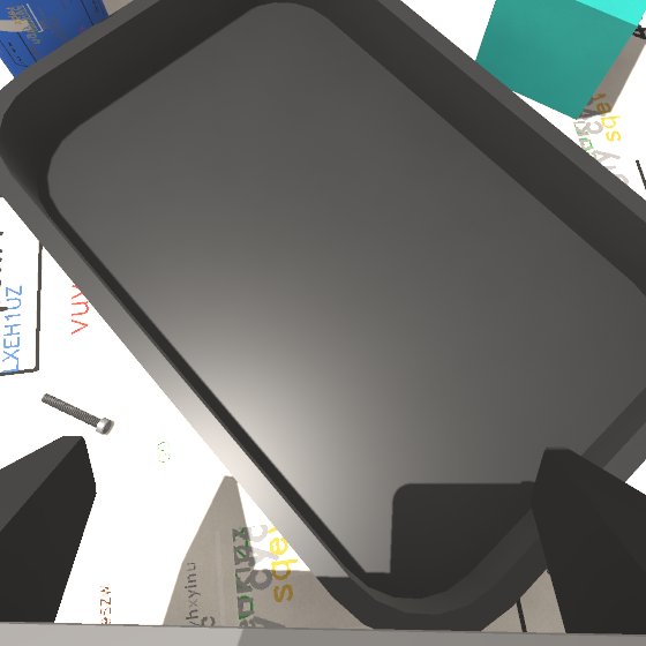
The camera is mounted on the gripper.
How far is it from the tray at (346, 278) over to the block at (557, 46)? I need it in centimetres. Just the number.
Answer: 13.3
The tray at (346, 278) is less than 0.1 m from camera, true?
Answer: No
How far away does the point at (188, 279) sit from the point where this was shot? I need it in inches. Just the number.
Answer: 9.5
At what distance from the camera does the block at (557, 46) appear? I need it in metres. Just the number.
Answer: 0.242
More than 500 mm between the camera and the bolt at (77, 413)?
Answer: No
